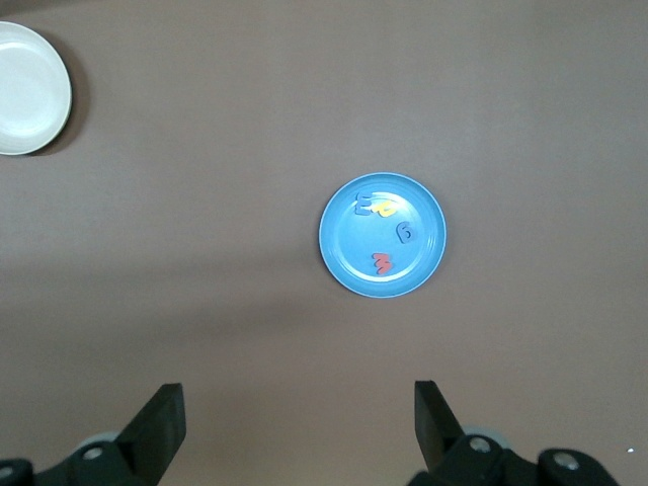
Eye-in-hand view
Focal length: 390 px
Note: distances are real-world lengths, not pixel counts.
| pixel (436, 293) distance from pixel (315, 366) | 0.237 meters |
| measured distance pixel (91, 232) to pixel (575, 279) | 0.801 meters |
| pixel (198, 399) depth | 0.675 meters |
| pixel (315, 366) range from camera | 0.662 meters |
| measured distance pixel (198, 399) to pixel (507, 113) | 0.694 meters |
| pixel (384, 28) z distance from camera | 0.599 meters |
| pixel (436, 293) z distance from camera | 0.641 meters |
